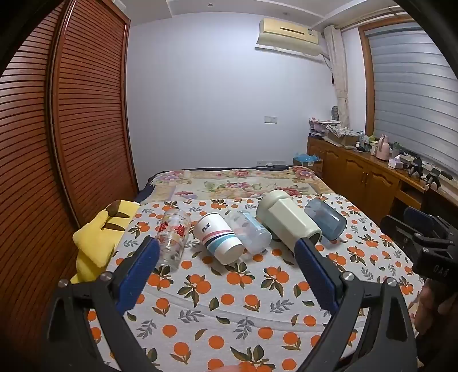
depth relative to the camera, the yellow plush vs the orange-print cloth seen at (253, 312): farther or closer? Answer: farther
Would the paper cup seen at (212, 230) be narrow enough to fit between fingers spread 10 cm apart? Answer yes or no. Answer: yes
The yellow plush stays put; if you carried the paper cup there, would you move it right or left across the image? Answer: left
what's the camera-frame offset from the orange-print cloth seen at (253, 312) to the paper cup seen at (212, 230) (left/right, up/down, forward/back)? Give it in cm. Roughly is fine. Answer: left by 7, up by 11, forward by 9
